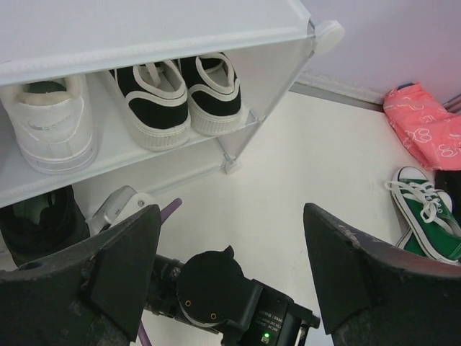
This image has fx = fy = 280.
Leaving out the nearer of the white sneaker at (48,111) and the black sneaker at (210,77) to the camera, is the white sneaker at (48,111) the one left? no
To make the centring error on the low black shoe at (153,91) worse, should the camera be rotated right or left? right
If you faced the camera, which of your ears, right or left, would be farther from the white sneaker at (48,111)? left
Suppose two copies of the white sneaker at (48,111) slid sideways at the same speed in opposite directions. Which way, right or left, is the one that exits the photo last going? right
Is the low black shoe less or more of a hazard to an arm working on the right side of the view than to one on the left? less
